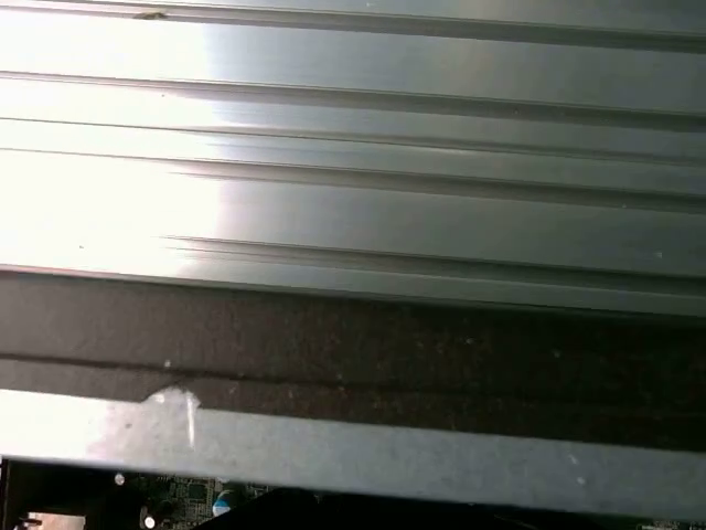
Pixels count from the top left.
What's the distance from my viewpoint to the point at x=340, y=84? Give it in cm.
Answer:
about 20.9 centimeters
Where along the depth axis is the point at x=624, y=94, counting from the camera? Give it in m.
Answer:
about 0.201 meters
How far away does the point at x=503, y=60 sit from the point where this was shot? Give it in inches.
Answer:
about 8.0 inches
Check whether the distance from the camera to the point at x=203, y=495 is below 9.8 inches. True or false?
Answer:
true
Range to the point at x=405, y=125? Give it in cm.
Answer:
about 20.4 centimeters
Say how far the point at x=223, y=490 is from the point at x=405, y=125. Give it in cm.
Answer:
about 18.3 centimeters
